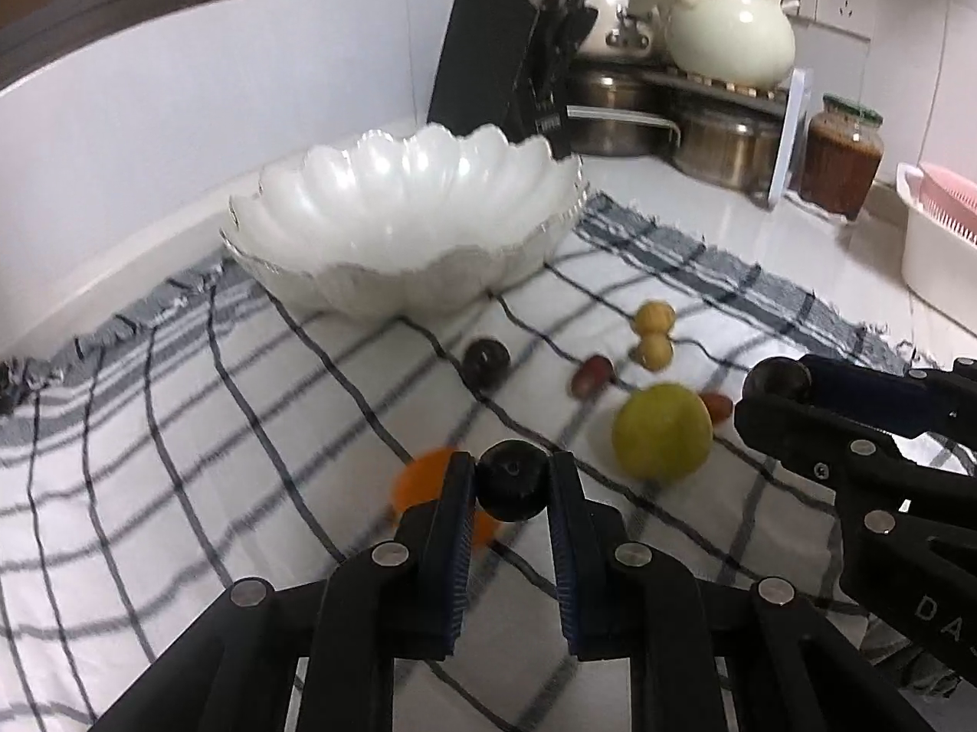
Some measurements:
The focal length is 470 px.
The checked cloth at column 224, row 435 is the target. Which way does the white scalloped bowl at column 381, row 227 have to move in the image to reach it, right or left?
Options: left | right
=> left
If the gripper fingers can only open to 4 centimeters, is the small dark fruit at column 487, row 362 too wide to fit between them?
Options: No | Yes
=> No
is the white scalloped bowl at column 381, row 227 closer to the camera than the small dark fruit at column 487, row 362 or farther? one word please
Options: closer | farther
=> farther
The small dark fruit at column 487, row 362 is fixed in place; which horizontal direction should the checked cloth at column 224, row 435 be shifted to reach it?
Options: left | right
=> right
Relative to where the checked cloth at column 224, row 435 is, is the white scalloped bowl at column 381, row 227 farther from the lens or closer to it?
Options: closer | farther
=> farther
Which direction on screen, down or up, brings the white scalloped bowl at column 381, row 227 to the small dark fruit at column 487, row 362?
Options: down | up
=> down
